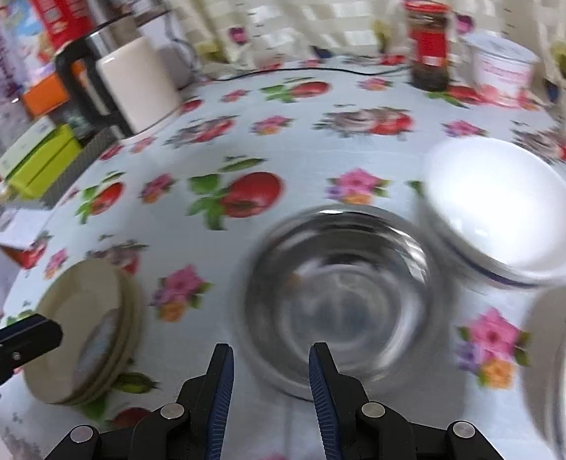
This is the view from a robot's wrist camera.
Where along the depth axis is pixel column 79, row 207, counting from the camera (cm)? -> Maybe 41.1 cm.
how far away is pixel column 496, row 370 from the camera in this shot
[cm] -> About 14.0 cm.
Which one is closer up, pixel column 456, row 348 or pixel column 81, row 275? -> Pixel column 456, row 348 is nearer.
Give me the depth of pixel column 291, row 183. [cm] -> The camera is 29.8 cm from pixel column 291, row 183.
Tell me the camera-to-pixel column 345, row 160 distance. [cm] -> Somewhere near 30.3 cm.
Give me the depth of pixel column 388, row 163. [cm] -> Roughly 28.5 cm.
